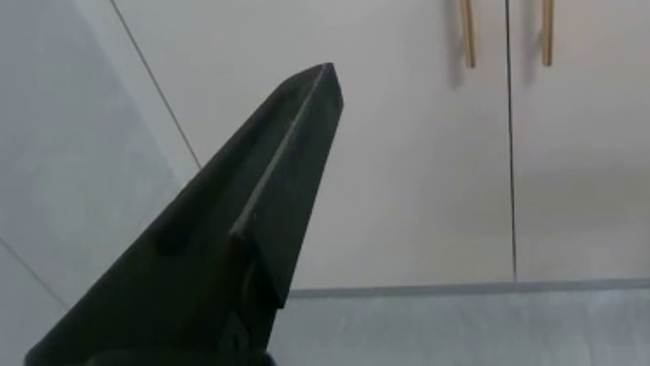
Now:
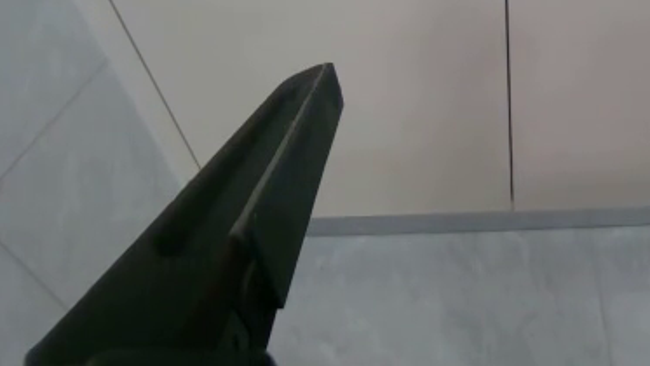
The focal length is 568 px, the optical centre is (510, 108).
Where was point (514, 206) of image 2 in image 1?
[517, 276]
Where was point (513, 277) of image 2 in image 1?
[514, 337]
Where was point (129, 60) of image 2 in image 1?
[187, 171]
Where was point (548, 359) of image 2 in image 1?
out of view
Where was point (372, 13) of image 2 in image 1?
[395, 137]
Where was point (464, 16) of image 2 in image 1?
[473, 139]
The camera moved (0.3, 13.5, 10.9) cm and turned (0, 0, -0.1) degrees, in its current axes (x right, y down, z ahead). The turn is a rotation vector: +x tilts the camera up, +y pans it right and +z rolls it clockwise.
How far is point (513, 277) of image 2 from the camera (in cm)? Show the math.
Match in image 1: (514, 337)
Lens distortion: small
Without the rotation = (514, 337) rotated by (0, 0, 0.1) degrees = (514, 337)
Parallax in y = 337 - 277 = 60 px
Pixels from centre = 337 - 108 = 229 px
Depth = (focal length * move down - pixels from centre * move ahead) / parallax = (568 * 13.5 - 229 * 10.9) / 60 = (7668 - 2496.1) / 60 = 5171.9 / 60 = 86.2 cm
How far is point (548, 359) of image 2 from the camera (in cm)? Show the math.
Match in image 1: out of view, so can't triangulate
Depth by eye ≈ 76.3 cm
